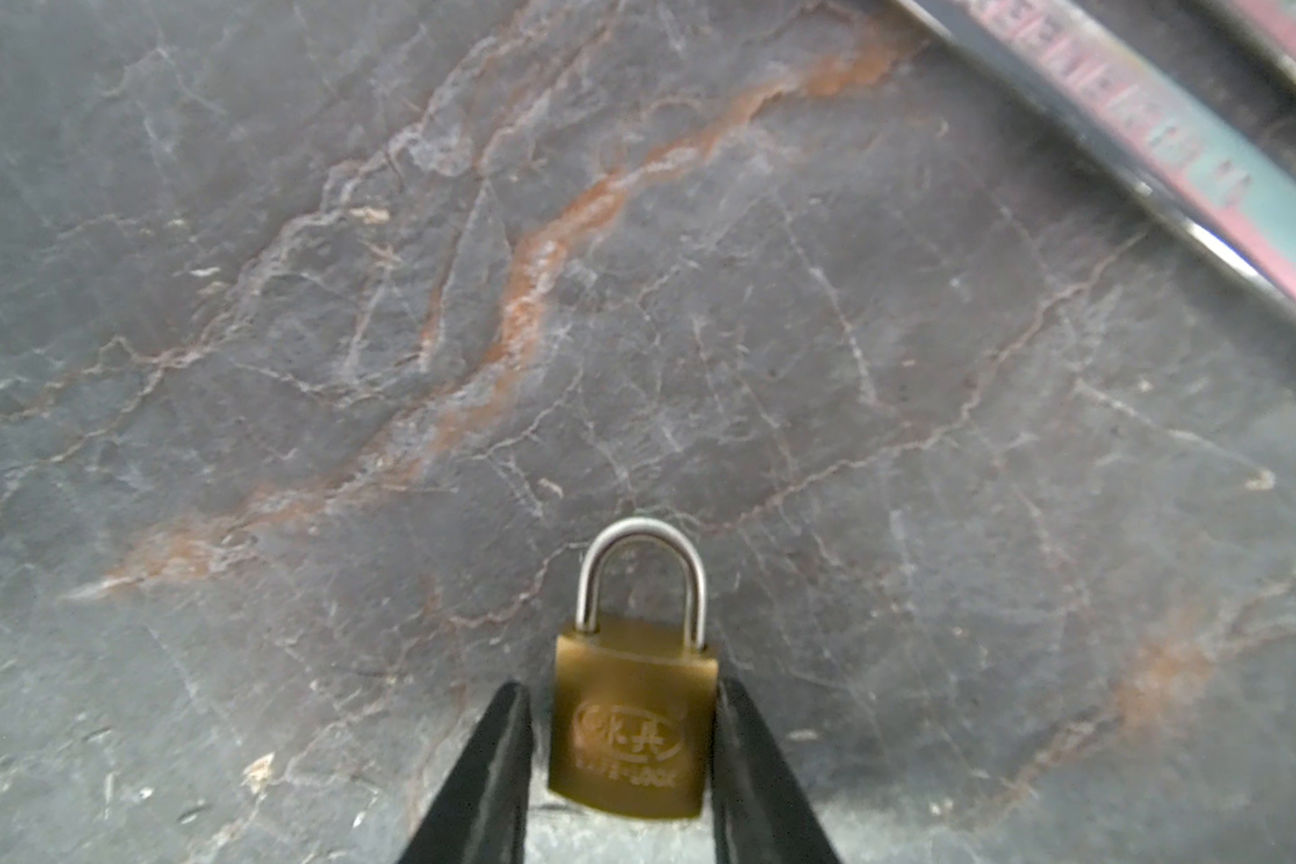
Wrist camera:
The brass padlock at pixel (635, 671) stays where it is. Does the steel shackle at pixel (635, 528) need to move up or down in the image to get there?
Answer:
down
Would you say the brass padlock at pixel (635, 671) is narrower than 51 mm? True or false?
Answer:
True
